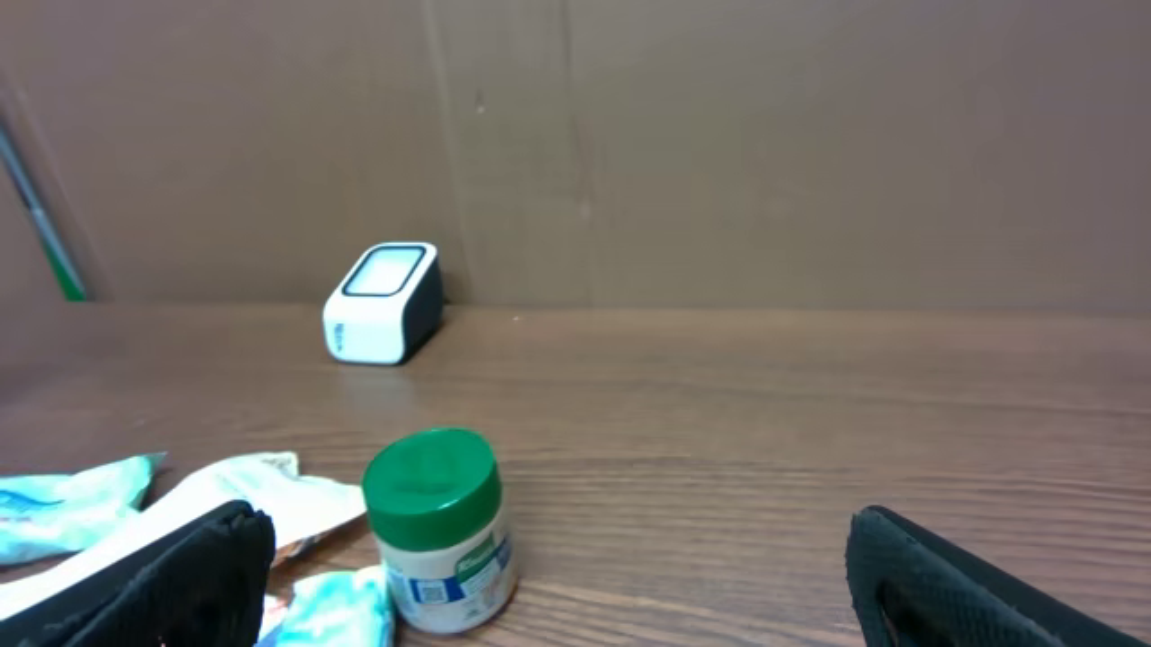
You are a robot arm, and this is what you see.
1. Depth to the scanner, please. (in metres) Reply in plain English.
Estimated at 0.558 metres.
2. How wide does the hand have to open to take the scanner? (in metres) Reply in plain English.
Around 0.118 metres, I'd say.
3. Measure the scanner near (382,304) to the green-lidded jar near (441,529), straight line. (in metres) Reply in plain English.
About 0.337 metres apart.
